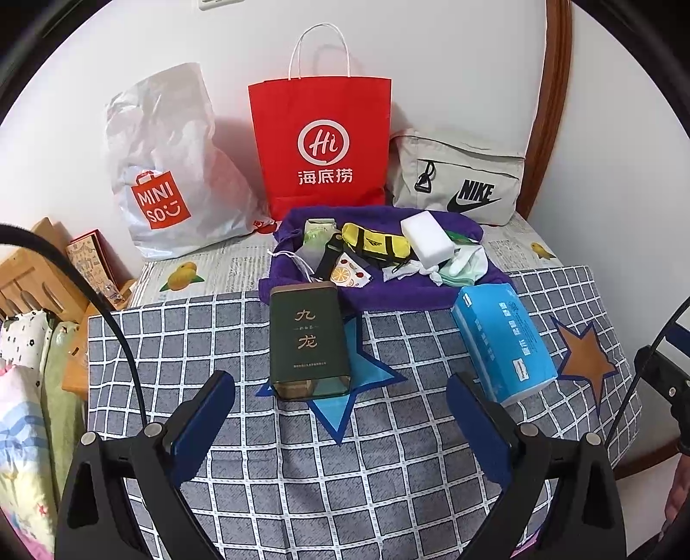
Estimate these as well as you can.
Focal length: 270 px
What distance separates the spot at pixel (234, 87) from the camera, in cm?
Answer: 37.0
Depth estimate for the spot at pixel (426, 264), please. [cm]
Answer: 36.9
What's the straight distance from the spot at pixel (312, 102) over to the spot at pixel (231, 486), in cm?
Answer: 52.1
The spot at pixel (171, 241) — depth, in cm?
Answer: 38.6
